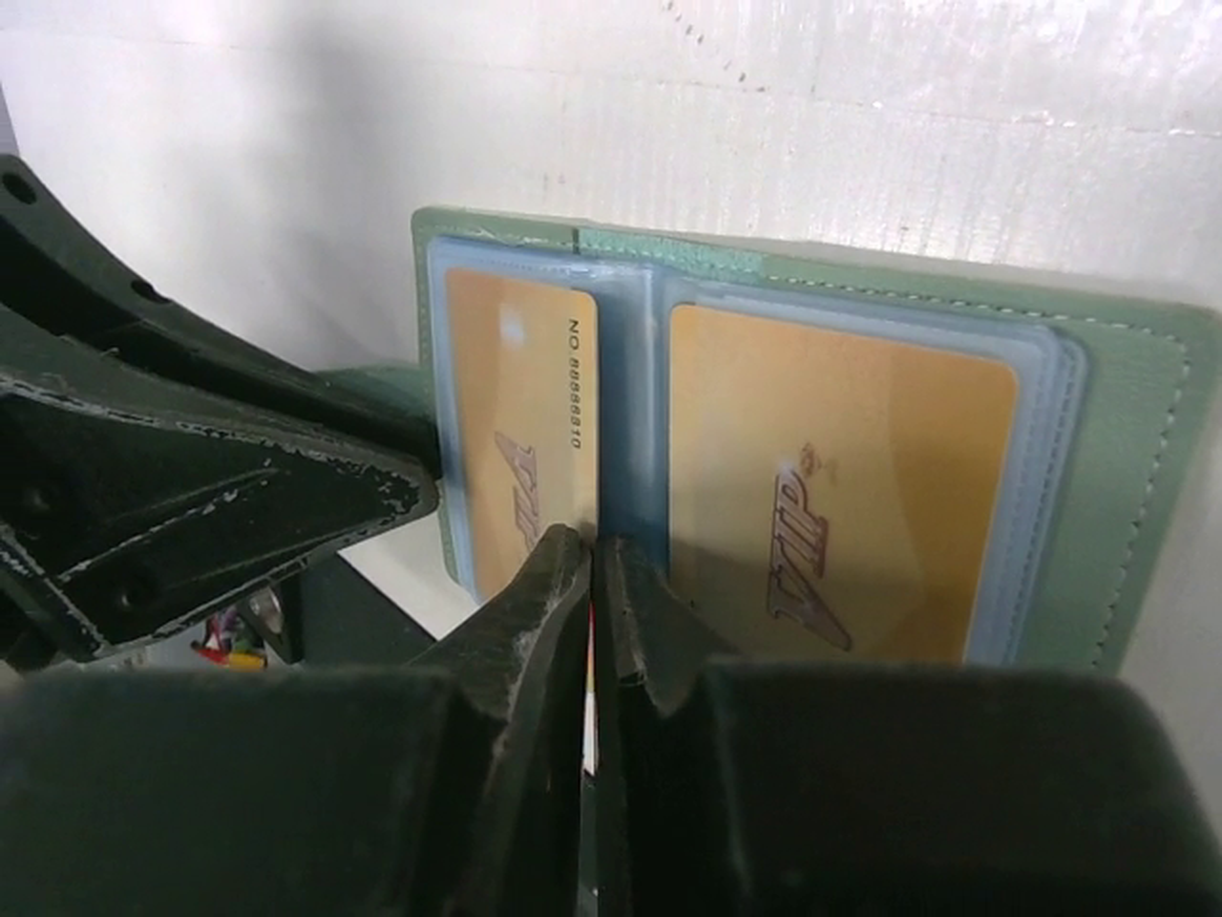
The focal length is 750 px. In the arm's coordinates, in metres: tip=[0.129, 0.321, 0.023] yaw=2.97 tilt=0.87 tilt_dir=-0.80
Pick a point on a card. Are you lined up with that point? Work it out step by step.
Card: pixel (837, 457)
Spot straight below the gripper: (640, 522)
Offset right in the image ≈ 0.045 m
Offset up in the image ≈ 0.031 m
Image right, in the arm's axes = (cos(yaw), sin(yaw)) = (cos(2.97), sin(2.97)) = (-0.985, 0.171)
Image up, in the arm's axes = (-sin(yaw), cos(yaw)) = (-0.171, -0.985)
Move = offset right × image right + offset up × image up = 0.045 × (-0.985, 0.171) + 0.031 × (-0.171, -0.985) = (-0.050, -0.023) m
Target = tip + move = (0.129, 0.321) + (-0.050, -0.023) = (0.079, 0.298) m
Distance to move = √((-0.050)² + (-0.023)²) = 0.055 m
Lined up (within 0.02 m)? 0.055 ≥ 0.02, so no
